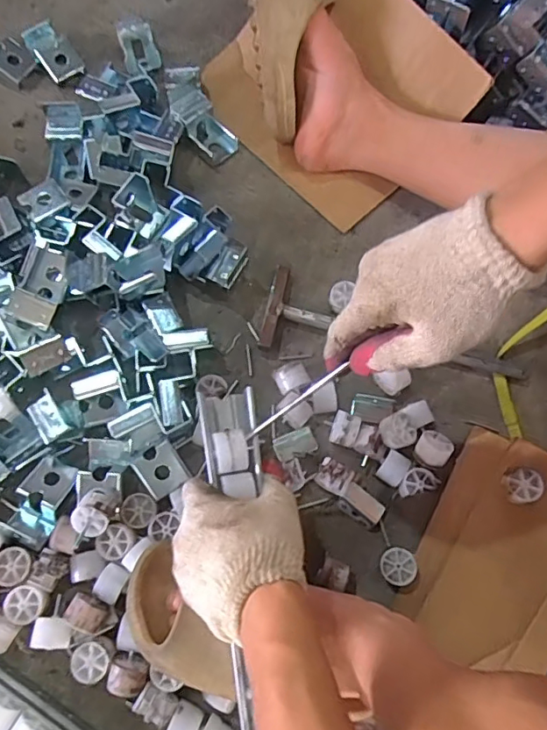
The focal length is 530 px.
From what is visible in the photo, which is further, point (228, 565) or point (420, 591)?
point (420, 591)

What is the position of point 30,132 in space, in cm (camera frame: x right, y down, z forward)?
(-31.7, -30.2, 68.7)

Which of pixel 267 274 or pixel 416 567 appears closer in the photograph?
pixel 416 567

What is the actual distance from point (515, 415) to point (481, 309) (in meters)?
0.330

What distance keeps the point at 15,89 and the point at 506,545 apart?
0.826 m

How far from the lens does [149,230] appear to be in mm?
618

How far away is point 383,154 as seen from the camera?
62.4 cm

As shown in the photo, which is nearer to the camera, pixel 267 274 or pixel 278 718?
pixel 278 718

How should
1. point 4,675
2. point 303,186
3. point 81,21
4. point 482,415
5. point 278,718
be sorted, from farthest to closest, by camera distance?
point 81,21 > point 303,186 > point 482,415 > point 4,675 > point 278,718

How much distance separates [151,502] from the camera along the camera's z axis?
535 mm

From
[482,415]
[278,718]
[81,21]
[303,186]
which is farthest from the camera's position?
[81,21]

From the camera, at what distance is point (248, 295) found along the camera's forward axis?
624 millimetres

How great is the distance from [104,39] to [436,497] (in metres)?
0.741

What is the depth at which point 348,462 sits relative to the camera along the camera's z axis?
1.867 feet

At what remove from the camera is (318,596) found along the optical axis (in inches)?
18.11

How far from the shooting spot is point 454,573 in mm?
525

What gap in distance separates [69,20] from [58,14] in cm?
1.9

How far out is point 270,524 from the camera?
15.13 inches

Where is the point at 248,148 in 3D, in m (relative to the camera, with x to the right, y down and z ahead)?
(-0.032, -0.280, 0.684)

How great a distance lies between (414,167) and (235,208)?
0.219m

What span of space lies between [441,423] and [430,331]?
300 mm

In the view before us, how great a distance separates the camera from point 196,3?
76.7 centimetres

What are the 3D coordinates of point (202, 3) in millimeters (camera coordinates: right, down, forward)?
(-104, -524, 766)
